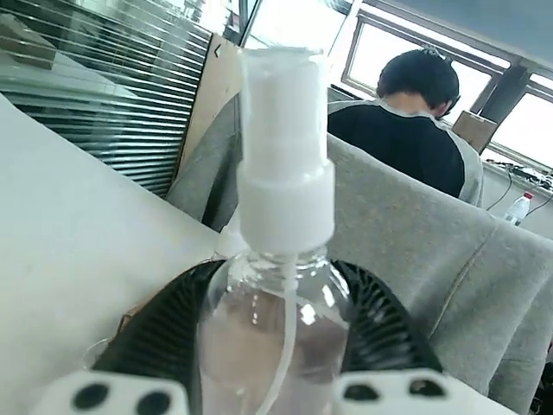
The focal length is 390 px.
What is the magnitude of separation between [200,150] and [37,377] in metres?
0.361

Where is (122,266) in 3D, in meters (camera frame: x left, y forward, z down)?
(0.162, 0.388, 0.058)

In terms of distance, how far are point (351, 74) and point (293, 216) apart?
2385 mm

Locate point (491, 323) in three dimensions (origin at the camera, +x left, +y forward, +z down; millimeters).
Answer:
(-226, 428, 127)

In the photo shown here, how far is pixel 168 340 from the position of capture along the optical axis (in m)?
0.089

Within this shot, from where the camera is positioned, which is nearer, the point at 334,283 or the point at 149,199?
the point at 334,283

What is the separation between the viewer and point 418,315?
0.472 meters

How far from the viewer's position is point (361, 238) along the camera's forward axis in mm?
463

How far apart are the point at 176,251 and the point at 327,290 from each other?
37.9cm

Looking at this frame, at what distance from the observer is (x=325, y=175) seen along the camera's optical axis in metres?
0.094

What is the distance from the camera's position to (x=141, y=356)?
0.082m

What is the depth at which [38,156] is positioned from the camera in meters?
0.521

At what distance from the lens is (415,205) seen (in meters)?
0.426

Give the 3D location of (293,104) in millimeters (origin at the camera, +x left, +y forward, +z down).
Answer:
(-2, 84, -22)

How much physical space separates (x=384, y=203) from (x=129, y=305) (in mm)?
284

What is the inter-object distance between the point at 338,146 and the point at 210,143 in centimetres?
19.5

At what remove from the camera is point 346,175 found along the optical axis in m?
0.456

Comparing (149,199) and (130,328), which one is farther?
(149,199)

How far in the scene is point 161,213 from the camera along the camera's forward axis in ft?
1.697

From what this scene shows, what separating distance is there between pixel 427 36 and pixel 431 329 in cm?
202.3

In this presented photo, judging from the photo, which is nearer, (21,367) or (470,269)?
(21,367)

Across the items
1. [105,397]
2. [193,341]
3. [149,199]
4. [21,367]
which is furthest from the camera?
[149,199]

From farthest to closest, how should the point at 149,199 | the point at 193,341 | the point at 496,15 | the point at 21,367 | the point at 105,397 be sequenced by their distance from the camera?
the point at 496,15 → the point at 149,199 → the point at 21,367 → the point at 193,341 → the point at 105,397
